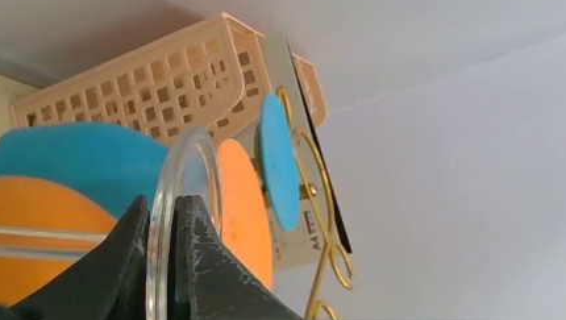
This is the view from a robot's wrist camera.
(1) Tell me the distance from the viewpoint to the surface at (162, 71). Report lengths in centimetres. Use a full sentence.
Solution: Relative to the camera, the surface at (162, 71) sits at a depth of 54.0 cm.
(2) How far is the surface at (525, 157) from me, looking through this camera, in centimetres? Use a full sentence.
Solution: In camera coordinates, the surface at (525, 157) has a depth of 108.3 cm.
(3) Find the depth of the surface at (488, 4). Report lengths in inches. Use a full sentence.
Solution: Relative to the camera, the surface at (488, 4) sits at a depth of 32.3 in.
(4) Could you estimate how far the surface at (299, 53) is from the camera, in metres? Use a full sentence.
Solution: In this image, the depth of the surface at (299, 53) is roughly 0.821 m.
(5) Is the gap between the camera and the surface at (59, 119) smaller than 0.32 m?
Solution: No.
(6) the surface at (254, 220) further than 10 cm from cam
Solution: Yes.
